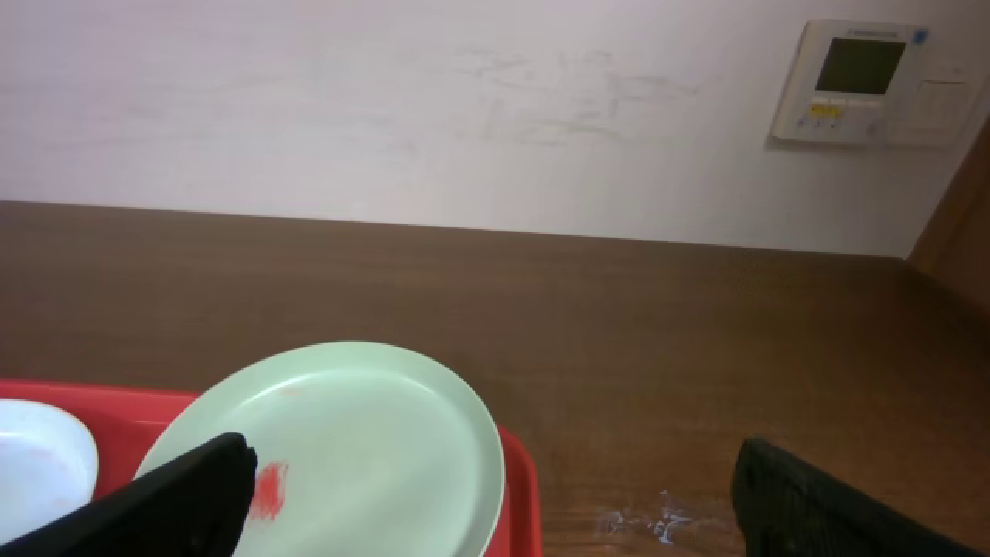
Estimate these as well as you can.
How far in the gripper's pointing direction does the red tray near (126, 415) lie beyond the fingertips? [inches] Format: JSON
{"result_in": 7.0}

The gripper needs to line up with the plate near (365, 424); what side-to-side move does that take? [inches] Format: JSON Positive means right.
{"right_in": -3.0}

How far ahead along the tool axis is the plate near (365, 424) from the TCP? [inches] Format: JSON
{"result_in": 6.7}

